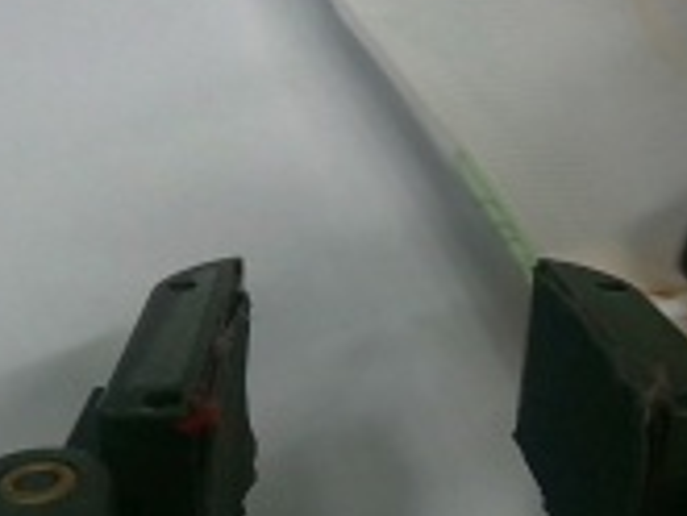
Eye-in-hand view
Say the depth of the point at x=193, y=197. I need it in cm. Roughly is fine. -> 14
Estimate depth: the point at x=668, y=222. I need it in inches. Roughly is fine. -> 5
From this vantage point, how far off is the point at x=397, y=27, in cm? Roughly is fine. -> 15
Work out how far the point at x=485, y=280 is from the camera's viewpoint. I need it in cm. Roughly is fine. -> 13
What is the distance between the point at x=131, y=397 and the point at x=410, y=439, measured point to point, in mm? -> 58
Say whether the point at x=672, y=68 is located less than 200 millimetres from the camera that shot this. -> yes
